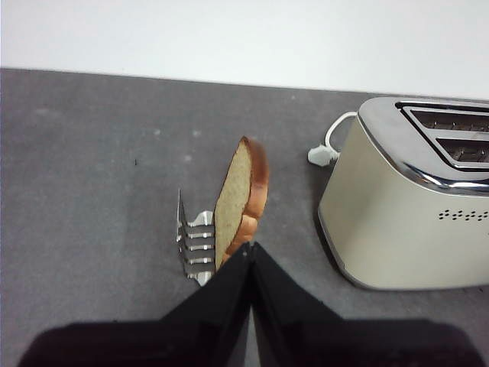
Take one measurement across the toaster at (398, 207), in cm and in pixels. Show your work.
Physical size ≈ 21.4 cm
Endpoints: (398, 98), (398, 289)
Apparent size = 289 − 98 = 191 px
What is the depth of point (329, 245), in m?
0.429
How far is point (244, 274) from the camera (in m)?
0.104
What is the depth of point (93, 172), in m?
0.484
